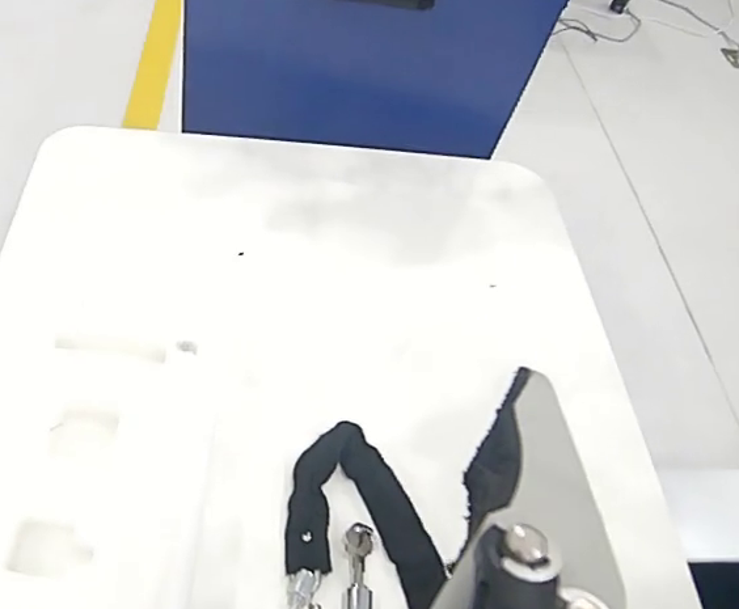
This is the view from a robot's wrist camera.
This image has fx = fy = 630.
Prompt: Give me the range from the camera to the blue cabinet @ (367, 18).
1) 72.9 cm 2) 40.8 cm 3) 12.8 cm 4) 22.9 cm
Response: 1) 72.9 cm

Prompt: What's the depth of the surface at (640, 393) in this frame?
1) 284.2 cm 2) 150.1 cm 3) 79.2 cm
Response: 2) 150.1 cm

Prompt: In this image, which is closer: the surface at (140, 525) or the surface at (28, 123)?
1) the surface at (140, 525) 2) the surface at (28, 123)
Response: 1) the surface at (140, 525)

